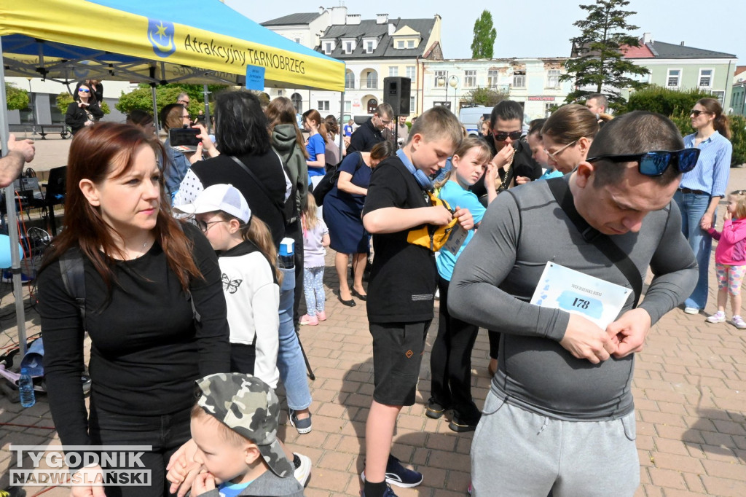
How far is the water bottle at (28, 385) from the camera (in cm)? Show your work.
Edge pixels: (22, 368), (28, 408)
Physical size ≈ 28.7 cm
Size in pixels = √((28 - 22)² + (408 - 368)²) = 40 px
Focal length ≈ 520 px
Distance from the camera = focal length × physical size / size in pixels = 520 × 28.7 / 40 = 373.1 cm
